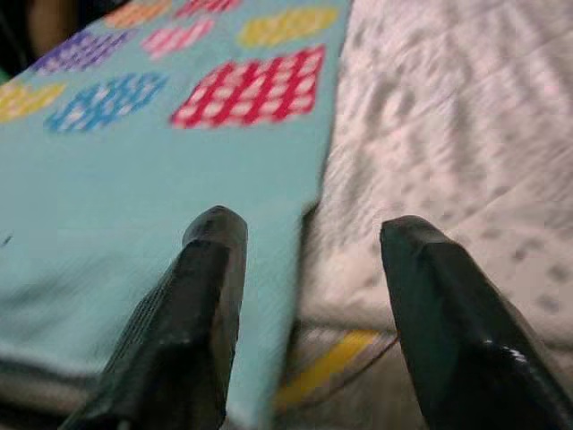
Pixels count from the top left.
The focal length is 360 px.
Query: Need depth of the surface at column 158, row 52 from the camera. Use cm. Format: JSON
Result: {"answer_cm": 51.5}
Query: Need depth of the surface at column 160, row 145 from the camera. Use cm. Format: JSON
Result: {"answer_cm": 31.4}
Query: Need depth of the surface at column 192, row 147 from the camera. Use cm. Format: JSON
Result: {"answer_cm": 30.3}
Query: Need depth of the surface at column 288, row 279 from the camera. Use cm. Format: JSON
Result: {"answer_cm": 17.9}
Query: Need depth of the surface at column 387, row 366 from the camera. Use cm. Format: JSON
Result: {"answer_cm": 15.9}
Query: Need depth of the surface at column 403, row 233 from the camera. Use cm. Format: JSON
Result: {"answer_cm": 9.0}
